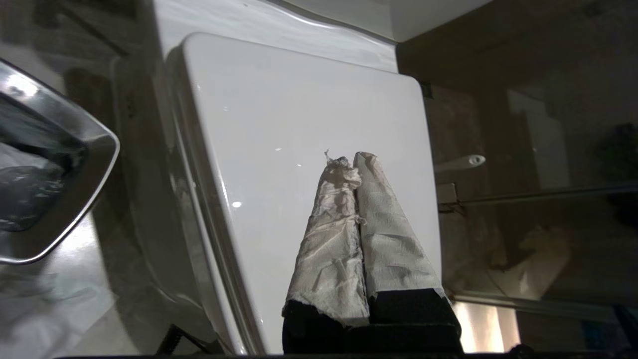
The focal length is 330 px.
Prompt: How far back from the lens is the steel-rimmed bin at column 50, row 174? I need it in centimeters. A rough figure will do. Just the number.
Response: 37

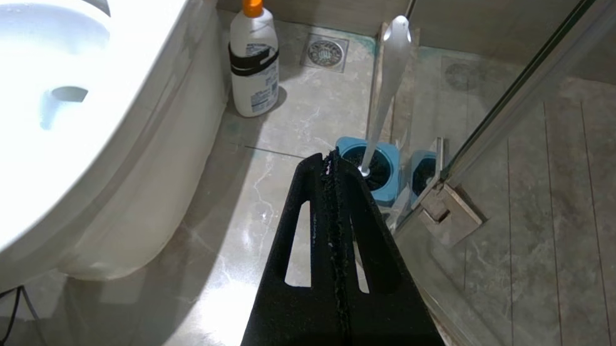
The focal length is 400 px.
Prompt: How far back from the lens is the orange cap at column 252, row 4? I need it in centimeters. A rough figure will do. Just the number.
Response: 61

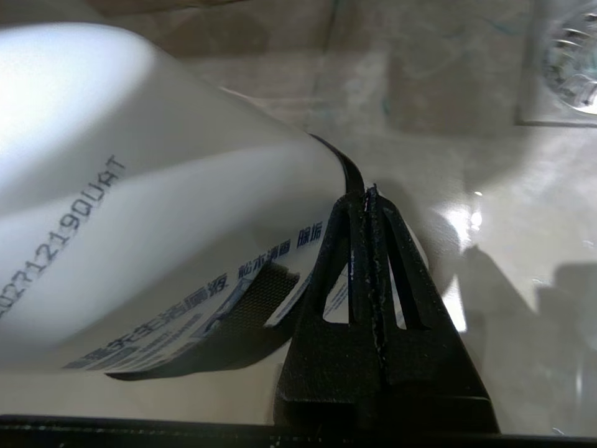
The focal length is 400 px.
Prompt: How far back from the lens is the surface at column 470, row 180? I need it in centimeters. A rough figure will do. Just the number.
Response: 21

